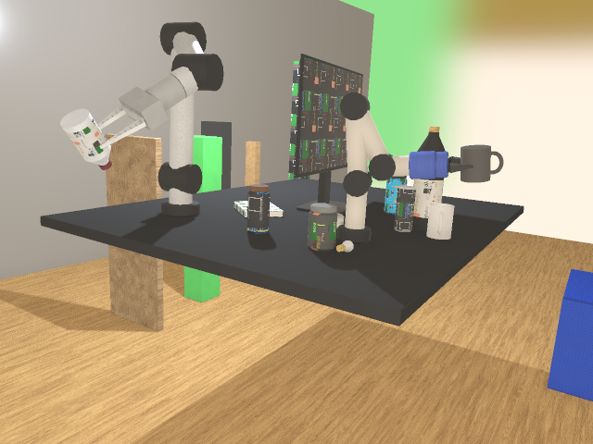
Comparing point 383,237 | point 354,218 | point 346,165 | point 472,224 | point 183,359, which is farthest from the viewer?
point 183,359

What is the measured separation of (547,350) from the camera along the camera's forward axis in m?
2.556

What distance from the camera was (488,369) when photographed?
2.321 m

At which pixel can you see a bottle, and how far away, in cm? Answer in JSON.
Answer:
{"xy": [87, 137], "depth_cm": 110.0}

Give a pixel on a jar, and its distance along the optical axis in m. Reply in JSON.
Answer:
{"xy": [322, 227], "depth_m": 1.160}

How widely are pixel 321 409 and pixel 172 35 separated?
4.864 ft

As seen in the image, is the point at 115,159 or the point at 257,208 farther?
the point at 115,159

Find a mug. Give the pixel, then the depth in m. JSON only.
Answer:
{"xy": [479, 163], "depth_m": 1.157}

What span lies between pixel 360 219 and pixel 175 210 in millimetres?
579

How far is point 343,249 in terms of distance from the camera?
115.5 centimetres

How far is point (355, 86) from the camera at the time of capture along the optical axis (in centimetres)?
183.2

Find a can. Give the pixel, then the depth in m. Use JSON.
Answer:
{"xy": [405, 208], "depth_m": 1.405}

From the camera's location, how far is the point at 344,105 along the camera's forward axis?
1206mm

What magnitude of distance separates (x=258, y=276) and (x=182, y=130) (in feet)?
2.171

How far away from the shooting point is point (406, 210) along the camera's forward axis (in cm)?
140.6

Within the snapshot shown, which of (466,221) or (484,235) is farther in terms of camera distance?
(466,221)

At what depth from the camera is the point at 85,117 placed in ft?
3.561

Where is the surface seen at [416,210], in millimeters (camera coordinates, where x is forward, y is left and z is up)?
(1459, -365, 35)

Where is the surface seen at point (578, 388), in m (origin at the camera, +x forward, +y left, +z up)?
(2.107, -1.240, -0.735)

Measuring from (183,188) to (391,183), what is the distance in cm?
70.8

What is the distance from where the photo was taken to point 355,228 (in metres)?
1.272
